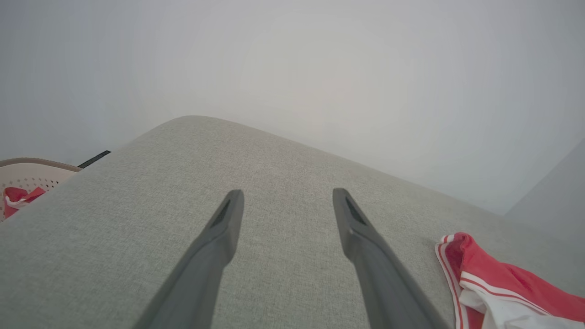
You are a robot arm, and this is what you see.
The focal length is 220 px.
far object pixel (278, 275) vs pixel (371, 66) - pixel (371, 66)
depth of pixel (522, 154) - 615 millimetres
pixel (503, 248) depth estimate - 337 millimetres
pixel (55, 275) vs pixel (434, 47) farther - pixel (434, 47)
